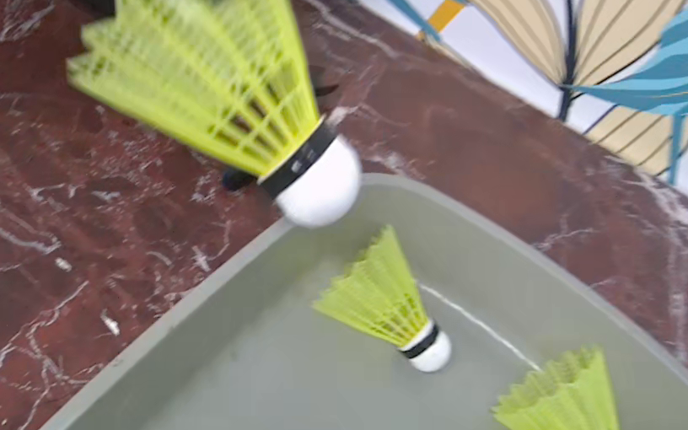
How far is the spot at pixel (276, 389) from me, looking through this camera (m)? About 0.311 meters.
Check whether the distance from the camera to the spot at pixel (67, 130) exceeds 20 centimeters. Yes.
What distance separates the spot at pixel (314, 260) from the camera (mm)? About 351 millimeters.
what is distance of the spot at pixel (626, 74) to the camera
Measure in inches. About 21.2 inches.
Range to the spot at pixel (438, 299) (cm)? About 37.5 centimeters.
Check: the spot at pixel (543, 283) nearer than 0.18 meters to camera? No.
